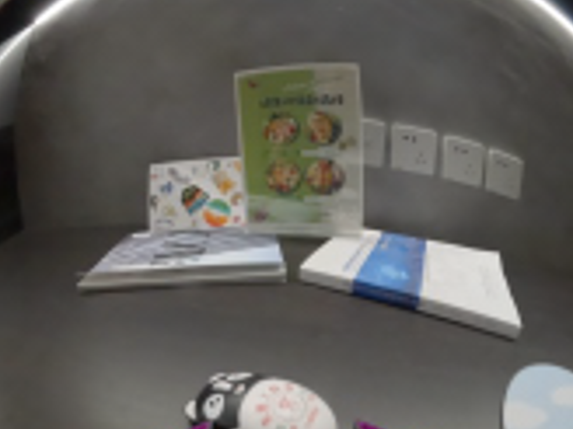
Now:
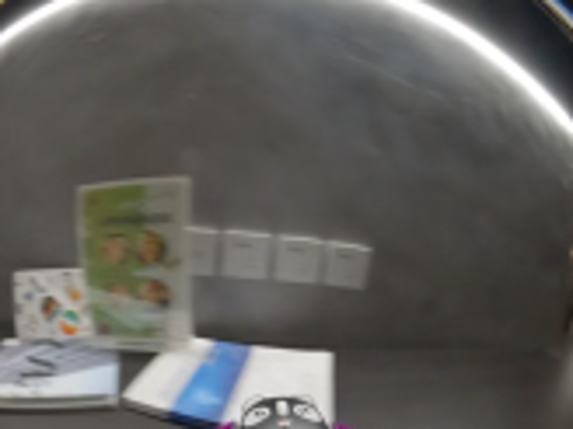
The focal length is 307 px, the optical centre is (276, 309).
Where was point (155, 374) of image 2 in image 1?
[333, 251]
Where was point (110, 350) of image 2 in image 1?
[268, 235]
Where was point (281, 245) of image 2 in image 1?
[446, 144]
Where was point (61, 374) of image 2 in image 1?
[210, 253]
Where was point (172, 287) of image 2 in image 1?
[346, 168]
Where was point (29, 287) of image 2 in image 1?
[168, 179]
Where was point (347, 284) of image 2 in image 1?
[505, 192]
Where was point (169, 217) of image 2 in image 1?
[341, 100]
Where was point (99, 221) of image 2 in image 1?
[261, 103]
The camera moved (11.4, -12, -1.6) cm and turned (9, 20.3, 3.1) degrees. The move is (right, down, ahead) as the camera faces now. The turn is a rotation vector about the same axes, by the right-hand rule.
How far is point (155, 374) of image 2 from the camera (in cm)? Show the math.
In image 1: (333, 251)
Lens distortion: too large to triangulate
Depth by eye ≈ 46.1 cm
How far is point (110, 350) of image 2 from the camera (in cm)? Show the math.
In image 1: (268, 235)
Lens distortion: too large to triangulate
Depth by eye ≈ 52.6 cm
